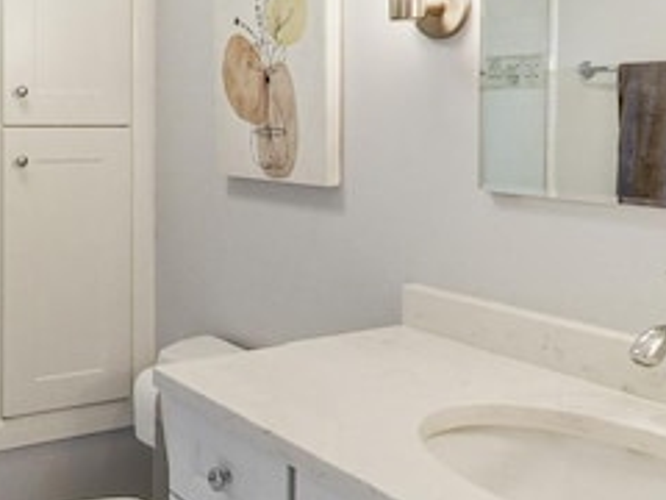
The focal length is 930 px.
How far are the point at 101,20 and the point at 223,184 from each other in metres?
0.58

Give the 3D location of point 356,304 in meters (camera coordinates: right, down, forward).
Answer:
(0.04, 0.11, 2.03)

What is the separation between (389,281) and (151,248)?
36.6 inches

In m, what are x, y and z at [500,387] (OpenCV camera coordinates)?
(0.24, 0.21, 1.50)

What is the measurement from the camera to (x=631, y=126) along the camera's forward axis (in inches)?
60.1

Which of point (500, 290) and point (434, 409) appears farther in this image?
point (500, 290)

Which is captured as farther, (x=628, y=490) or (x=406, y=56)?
(x=406, y=56)

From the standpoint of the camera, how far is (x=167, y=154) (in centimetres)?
256

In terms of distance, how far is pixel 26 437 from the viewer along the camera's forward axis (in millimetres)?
2412

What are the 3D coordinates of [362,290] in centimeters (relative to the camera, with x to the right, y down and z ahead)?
(5, 8, 201)

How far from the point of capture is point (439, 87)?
5.98 feet

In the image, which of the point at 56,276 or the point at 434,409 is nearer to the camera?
the point at 434,409

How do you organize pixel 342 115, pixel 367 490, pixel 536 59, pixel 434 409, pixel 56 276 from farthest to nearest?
1. pixel 56 276
2. pixel 342 115
3. pixel 536 59
4. pixel 434 409
5. pixel 367 490

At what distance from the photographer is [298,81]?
6.82 feet

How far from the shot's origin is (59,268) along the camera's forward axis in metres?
2.44

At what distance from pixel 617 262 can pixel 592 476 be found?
0.35m

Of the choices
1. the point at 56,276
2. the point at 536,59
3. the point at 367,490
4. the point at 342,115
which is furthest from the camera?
the point at 56,276

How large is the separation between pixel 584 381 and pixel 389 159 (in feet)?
1.96

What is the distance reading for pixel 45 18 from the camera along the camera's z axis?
7.75ft

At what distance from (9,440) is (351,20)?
1.38 m

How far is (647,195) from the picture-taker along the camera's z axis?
1.51m

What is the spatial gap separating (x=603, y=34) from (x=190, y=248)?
1.27 meters

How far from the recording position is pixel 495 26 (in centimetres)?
170
